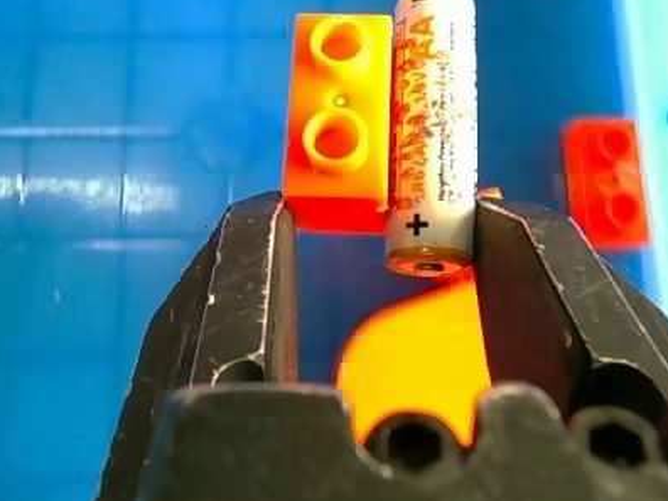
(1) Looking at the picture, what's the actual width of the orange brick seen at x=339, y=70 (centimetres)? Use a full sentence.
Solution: The real-world width of the orange brick seen at x=339, y=70 is close to 1.5 cm.
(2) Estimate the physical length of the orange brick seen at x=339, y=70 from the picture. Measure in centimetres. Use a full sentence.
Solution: Lengthwise, the orange brick seen at x=339, y=70 comes in at around 3.4 cm.
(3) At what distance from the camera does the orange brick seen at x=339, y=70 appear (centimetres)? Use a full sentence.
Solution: The distance from the camera to the orange brick seen at x=339, y=70 is 10.2 cm.
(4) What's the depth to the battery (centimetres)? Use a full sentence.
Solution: The distance from the camera to the battery is 10.9 cm.
